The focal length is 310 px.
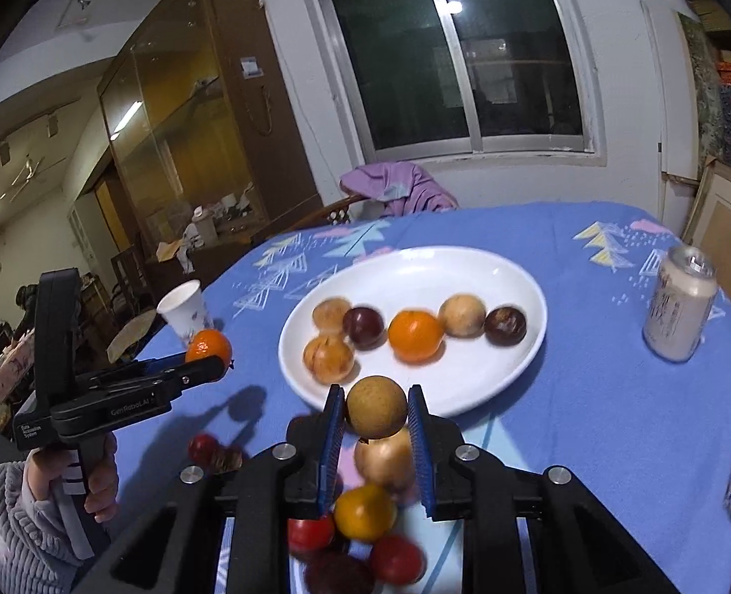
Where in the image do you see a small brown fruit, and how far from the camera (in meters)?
(376, 407), 0.116 meters

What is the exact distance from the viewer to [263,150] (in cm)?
117.4

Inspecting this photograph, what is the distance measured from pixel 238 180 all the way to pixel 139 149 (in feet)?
2.762

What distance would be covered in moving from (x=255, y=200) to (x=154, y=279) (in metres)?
0.915

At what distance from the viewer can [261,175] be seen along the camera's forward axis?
1.185m

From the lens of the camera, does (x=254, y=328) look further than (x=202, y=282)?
No

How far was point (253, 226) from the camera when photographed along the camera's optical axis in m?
1.256

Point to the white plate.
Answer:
(476, 396)

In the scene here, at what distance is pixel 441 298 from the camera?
1.108 feet

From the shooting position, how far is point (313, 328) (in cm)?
33.6

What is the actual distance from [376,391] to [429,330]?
13.7 centimetres

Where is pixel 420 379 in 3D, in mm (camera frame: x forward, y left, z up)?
(248, -46, -68)

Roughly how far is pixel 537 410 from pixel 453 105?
4.647 feet

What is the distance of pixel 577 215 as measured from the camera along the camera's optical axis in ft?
1.411

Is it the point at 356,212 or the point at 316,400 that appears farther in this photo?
the point at 356,212

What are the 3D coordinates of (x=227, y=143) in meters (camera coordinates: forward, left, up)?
(1.117, 0.595, 0.664)

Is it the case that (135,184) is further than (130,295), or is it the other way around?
(130,295)

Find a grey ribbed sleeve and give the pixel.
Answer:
[19,541]

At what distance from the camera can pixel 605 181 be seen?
95.6 centimetres

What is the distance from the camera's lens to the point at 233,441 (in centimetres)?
24.6
